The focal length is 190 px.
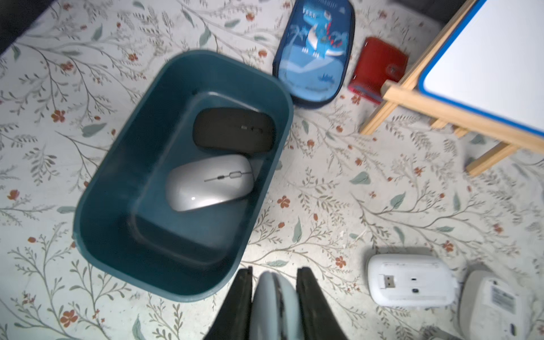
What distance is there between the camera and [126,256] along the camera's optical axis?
0.654 feet

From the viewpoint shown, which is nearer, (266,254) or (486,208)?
(266,254)

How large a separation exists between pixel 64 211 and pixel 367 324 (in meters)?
0.398

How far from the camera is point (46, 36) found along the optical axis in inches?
11.30

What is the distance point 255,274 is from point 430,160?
1.019 feet

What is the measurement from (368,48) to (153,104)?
1.108 ft

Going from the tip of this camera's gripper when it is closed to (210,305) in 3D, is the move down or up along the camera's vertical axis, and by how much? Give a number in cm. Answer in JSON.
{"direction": "down", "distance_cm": 9.9}

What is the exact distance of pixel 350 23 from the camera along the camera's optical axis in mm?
316

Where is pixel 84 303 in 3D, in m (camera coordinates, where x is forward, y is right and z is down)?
(0.215, -0.211, 0.141)

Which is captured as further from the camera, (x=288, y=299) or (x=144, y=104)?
(x=144, y=104)

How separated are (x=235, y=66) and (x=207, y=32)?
13.7cm

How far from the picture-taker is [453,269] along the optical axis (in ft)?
0.871

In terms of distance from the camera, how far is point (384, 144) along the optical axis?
0.987ft

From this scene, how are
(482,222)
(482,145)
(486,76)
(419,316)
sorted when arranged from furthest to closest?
(482,145)
(482,222)
(419,316)
(486,76)

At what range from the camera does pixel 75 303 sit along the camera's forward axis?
0.701ft

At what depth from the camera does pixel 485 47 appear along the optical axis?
187mm

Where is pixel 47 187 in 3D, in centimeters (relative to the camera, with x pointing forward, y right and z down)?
(23.9, -28.2, 2.0)

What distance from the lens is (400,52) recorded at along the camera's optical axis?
0.326 metres

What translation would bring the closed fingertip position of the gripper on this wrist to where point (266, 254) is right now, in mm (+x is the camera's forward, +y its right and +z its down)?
(150, -7, 52)

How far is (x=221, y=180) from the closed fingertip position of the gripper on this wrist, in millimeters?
142

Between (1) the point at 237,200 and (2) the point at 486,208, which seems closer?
(1) the point at 237,200

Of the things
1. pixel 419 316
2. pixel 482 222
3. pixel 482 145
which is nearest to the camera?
pixel 419 316

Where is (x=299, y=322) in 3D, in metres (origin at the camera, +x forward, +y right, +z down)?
(0.061, 0.009, 0.046)

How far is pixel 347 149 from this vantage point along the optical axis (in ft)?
0.959

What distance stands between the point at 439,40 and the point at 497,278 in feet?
0.937

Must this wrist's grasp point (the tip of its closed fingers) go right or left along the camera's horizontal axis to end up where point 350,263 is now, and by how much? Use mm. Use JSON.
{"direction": "right", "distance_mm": 104}

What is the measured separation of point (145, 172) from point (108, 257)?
98mm
